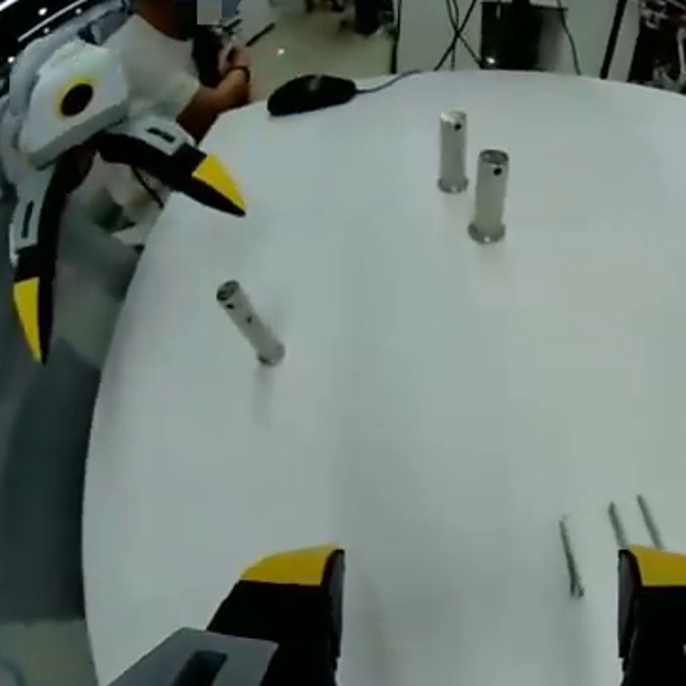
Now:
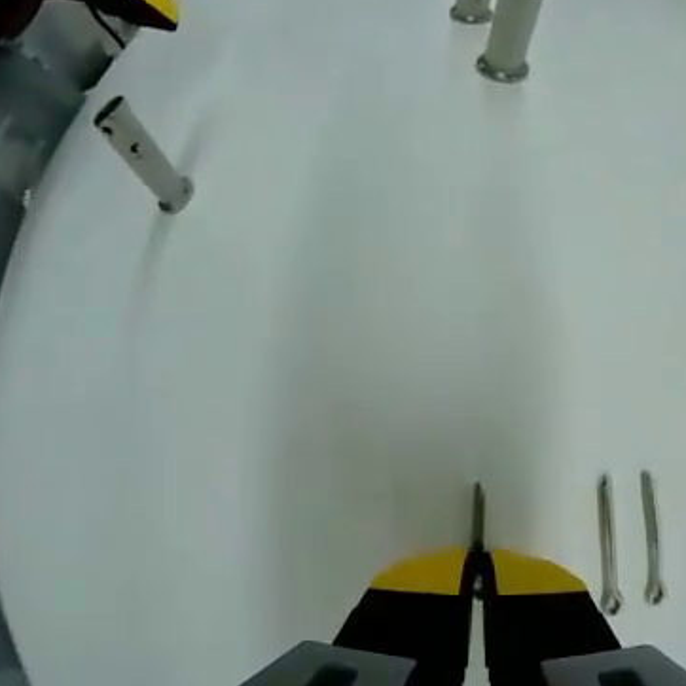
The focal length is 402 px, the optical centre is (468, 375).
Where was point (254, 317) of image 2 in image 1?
[358, 438]
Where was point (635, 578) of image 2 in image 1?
hidden
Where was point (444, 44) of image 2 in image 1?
[437, 214]
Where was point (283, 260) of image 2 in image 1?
[370, 398]
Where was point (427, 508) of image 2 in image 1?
[498, 544]
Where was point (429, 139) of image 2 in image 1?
[451, 301]
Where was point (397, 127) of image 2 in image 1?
[427, 294]
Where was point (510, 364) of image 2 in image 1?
[534, 444]
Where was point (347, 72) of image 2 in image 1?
[378, 250]
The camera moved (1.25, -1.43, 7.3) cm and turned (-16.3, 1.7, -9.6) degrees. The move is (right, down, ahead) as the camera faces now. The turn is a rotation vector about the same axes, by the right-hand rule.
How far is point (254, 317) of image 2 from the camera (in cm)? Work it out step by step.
Match in image 1: (358, 438)
Lens distortion: too large to triangulate
Depth ≈ 12.7 cm
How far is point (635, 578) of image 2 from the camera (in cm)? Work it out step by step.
Match in image 1: hidden, so can't triangulate
Depth ≈ 12.5 cm
